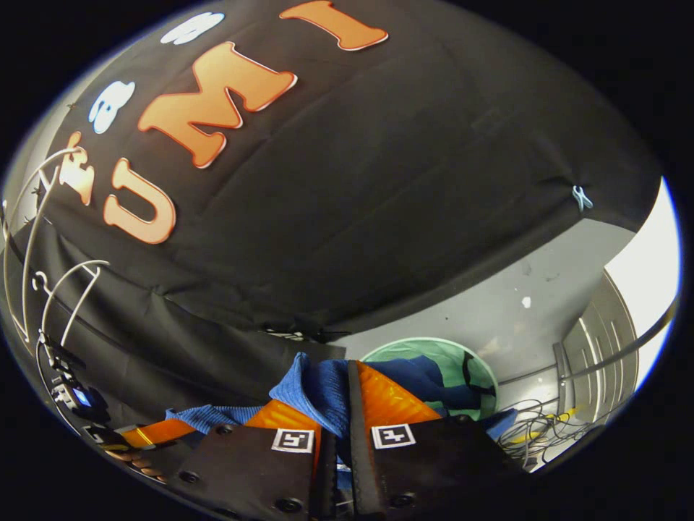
Is the spot at pixel (309, 227) set back farther from the camera than the spot at pixel (254, 166)? Answer: yes
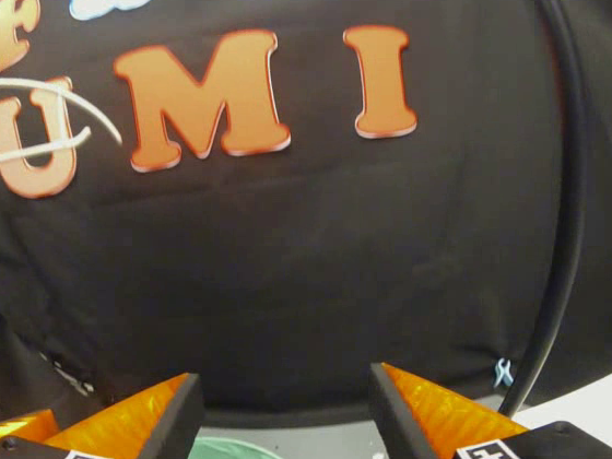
Is the spot at pixel (120, 298) set back farther from the camera than the spot at pixel (444, 416)? Answer: yes
